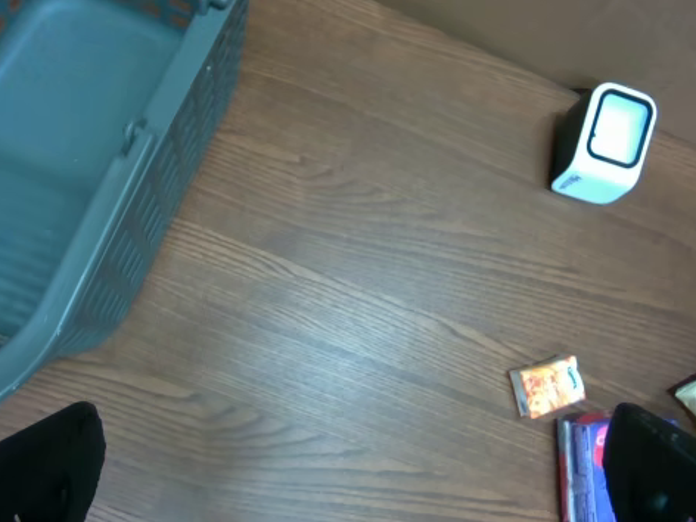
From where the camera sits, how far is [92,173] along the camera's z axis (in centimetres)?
48.3

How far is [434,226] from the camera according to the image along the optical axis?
1.886 feet

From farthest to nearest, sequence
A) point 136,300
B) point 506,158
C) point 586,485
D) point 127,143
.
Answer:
point 506,158 > point 586,485 > point 136,300 > point 127,143

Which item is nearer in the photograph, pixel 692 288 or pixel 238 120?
pixel 238 120

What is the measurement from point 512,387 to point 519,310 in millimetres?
91

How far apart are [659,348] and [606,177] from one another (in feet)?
0.752

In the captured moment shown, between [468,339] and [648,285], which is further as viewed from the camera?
[648,285]

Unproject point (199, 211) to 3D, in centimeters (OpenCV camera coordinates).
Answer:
(-16.1, -5.4, 52.0)

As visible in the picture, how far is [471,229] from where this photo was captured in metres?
0.585

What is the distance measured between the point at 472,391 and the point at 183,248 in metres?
0.354

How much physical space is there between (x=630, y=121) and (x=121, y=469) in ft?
2.208

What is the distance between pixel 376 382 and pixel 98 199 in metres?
0.362

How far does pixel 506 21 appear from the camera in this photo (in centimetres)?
60.0

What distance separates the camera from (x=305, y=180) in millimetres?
554

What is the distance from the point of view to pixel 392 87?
0.607 m

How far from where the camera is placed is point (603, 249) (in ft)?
2.027

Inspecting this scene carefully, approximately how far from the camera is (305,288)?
52.5cm

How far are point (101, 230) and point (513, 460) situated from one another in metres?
0.488

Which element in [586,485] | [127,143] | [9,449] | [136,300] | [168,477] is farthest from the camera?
[586,485]

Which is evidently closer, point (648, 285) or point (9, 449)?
point (9, 449)

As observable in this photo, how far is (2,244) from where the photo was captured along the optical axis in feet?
1.473

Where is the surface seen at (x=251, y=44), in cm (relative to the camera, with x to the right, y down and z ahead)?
(-11.7, -26.3, 57.9)

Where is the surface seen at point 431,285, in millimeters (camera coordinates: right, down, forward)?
(96, 28, 556)
